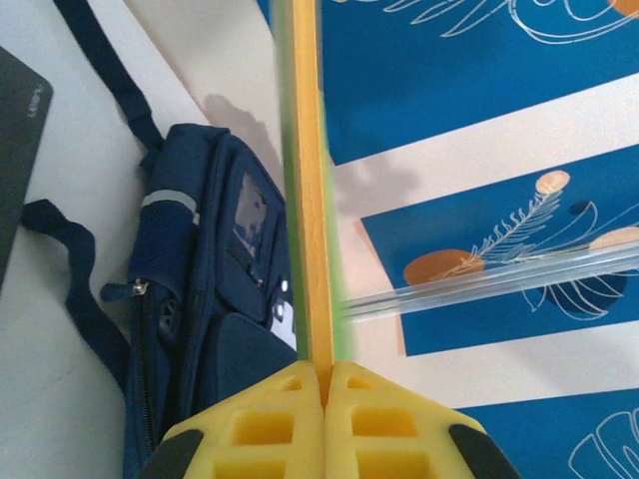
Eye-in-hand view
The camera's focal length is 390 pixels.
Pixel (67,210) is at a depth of 28 centimeters.
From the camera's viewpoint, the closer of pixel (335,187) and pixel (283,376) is pixel (283,376).
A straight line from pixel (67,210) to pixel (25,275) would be 6 centimeters long.
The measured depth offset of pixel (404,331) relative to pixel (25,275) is 59 centimeters.
